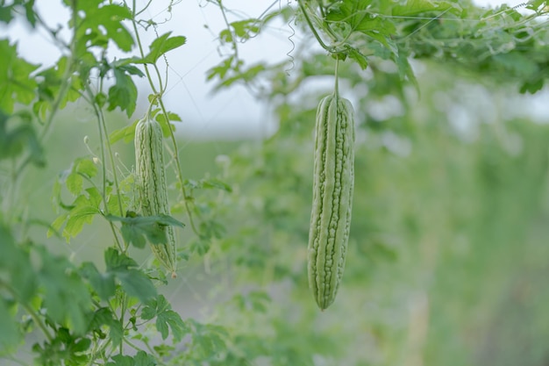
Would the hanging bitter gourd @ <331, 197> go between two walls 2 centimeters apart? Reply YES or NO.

NO

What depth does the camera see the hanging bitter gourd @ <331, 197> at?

116 centimeters

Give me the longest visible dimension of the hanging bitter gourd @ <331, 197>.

27 centimeters

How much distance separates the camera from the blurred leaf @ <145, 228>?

110 centimeters

